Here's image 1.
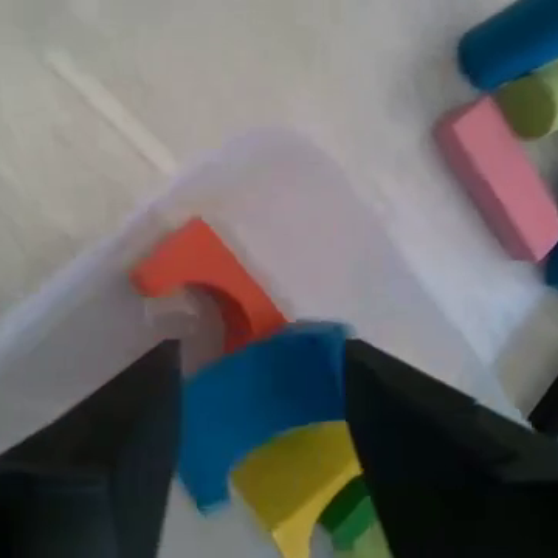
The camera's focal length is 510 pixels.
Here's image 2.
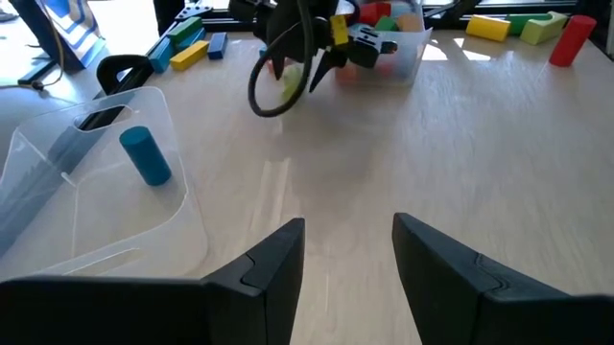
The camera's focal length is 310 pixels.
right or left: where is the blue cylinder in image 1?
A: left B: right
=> B: right
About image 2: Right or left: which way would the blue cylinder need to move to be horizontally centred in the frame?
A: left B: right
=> B: right
